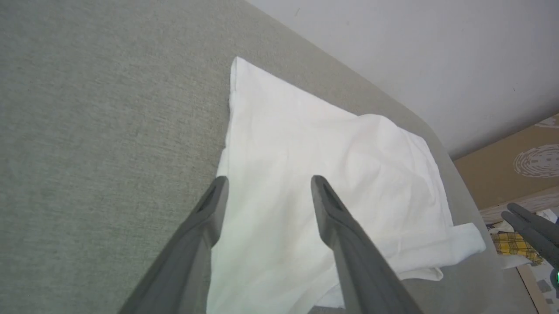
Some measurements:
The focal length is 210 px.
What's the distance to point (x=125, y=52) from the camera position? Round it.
about 7 in
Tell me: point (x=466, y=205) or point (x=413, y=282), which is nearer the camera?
point (x=413, y=282)
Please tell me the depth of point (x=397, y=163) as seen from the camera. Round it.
about 11 in
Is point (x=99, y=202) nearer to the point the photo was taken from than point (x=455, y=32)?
yes
